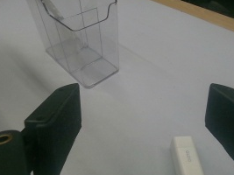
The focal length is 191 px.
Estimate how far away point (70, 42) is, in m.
0.211
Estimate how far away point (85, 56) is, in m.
0.222
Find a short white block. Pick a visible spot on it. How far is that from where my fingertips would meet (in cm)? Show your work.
Where the fingertips would meet: pixel (138, 94), depth: about 11.2 cm
Short white block: pixel (189, 164), depth: about 16.2 cm
Forward = object depth - fingertip depth = 16.2 - 11.2 = 5.0 cm
Right of the fingertips: about 4.8 cm
Down from the fingertips: about 6.3 cm
Total distance = sqrt(forward^2 + right^2 + down^2) = sqrt(5.0^2 + 4.8^2 + 6.3^2) = 9.4 cm
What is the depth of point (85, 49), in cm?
21.5
